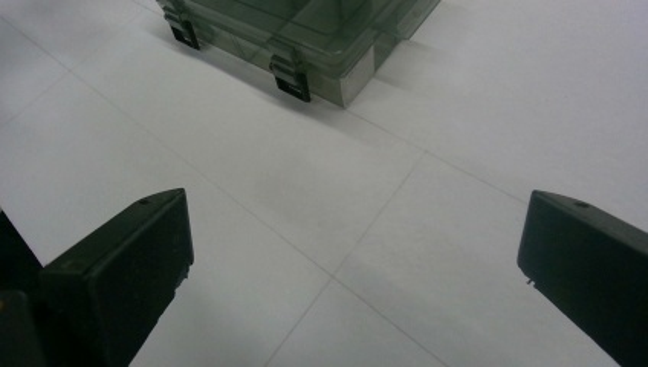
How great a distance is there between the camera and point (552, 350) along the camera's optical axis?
0.15 meters

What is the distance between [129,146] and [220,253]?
12.0cm

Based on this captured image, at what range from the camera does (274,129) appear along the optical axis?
0.23 m

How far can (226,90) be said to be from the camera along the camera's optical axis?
0.26 meters

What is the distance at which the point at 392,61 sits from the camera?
238 millimetres

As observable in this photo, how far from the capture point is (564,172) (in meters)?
0.18

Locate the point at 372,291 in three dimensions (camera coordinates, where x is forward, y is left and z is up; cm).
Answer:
(17.4, -2.6, -5.7)

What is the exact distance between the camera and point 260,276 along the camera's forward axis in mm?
188

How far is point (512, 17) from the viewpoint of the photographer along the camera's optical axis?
0.24 metres

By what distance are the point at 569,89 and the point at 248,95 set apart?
0.21 meters

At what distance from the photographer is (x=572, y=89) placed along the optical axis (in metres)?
0.20

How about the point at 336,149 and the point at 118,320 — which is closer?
the point at 118,320

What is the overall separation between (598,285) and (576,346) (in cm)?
11.1

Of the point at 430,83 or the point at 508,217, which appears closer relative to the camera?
the point at 508,217

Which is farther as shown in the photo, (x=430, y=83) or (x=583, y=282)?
(x=430, y=83)

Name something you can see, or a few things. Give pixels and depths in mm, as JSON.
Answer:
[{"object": "box", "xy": [306, 38], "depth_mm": 191}]

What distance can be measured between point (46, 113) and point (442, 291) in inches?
13.18

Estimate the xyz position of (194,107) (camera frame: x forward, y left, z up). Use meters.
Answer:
(0.253, 0.098, 0.057)
